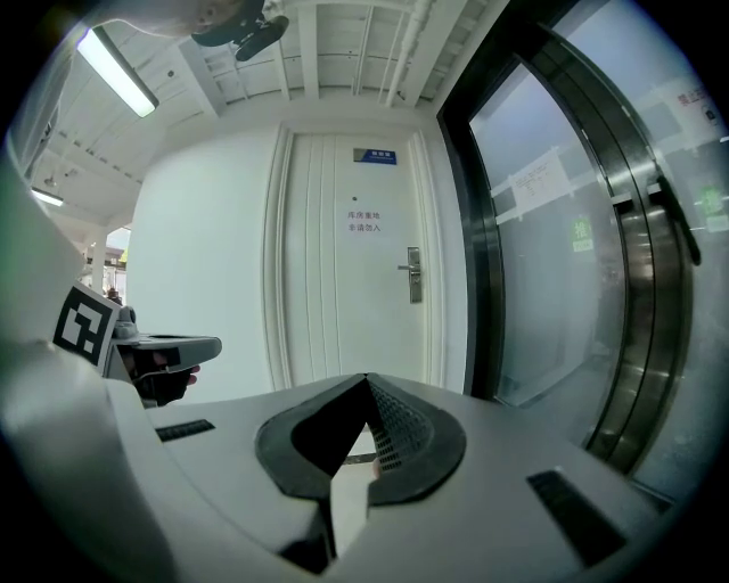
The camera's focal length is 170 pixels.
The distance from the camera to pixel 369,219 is 38in.
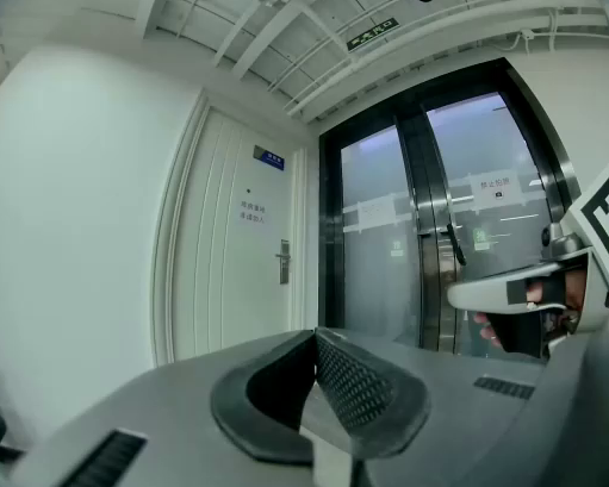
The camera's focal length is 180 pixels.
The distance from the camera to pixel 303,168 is 61in.
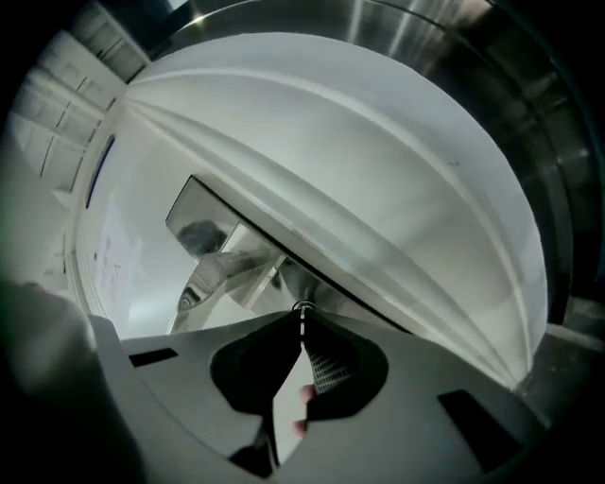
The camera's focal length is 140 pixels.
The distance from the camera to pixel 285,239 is 5in.
